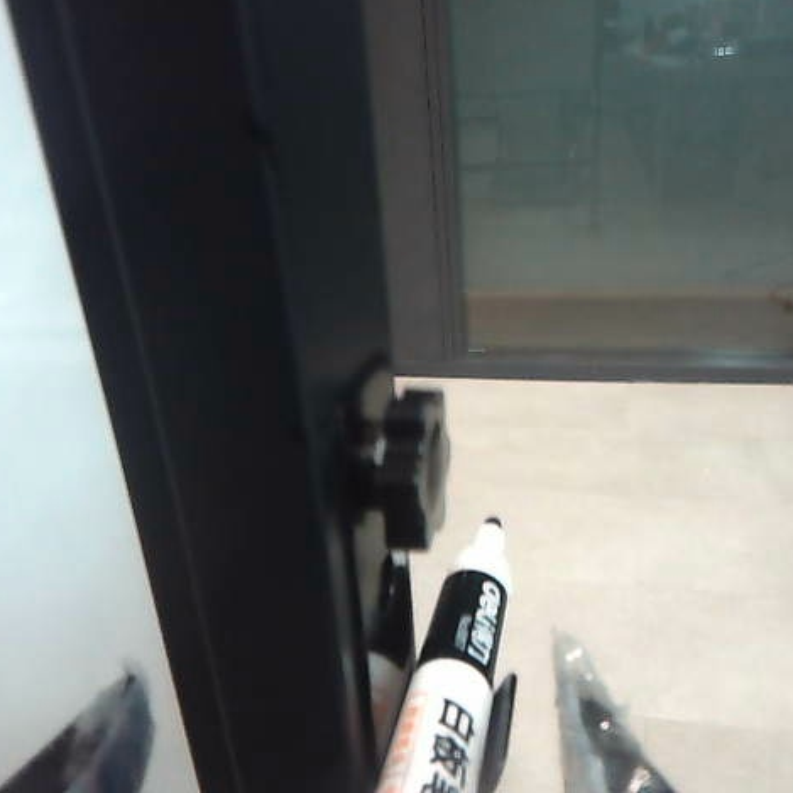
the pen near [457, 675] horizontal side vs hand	right
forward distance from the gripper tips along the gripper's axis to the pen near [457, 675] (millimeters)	29
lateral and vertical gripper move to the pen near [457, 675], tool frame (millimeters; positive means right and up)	[14, -35]
